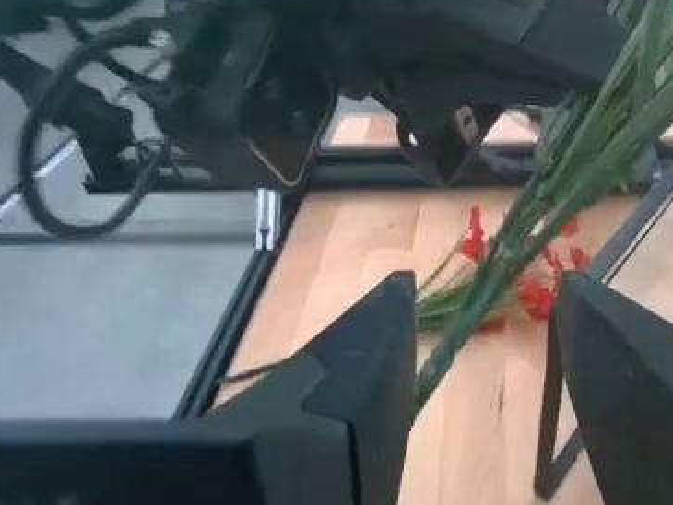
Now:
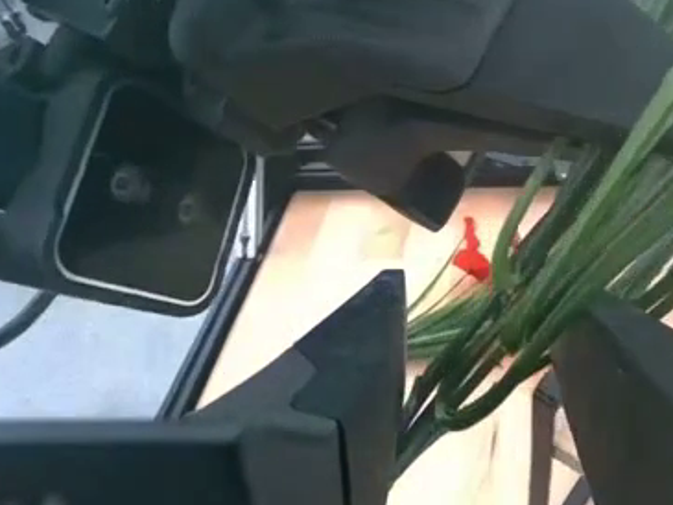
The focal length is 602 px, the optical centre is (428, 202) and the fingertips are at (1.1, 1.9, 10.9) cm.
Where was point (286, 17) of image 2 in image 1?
out of view
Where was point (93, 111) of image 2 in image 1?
[266, 36]
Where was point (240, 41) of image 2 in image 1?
[390, 5]
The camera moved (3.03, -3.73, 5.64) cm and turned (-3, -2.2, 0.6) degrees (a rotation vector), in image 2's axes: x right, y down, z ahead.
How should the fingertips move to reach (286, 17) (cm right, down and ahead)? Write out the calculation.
In image 1: out of view, so can't triangulate
Depth by eye: about 10.0 cm
Right of the camera = (x - centre x) * depth / focal length = (286 - 428) * 10.0 / 602 = -2.4 cm
Down from the camera = (y - centre y) * depth / focal length = (17 - 202) * 10.0 / 602 = -3.1 cm
From the fingertips = (right, down, depth) - fingertips = (-2.4, -3.1, 10.0) - (1.1, 1.9, 10.9) = (-3.5, -5.0, -0.9) cm
Between the fingers? no
